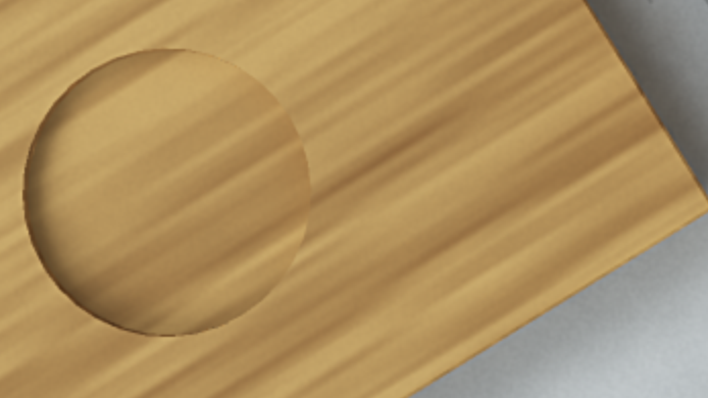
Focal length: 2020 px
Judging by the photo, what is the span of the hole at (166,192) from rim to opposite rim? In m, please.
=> 0.039
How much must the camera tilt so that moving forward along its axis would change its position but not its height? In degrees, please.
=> 88
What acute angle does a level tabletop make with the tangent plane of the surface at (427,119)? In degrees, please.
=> 0
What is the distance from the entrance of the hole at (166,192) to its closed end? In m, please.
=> 0.003
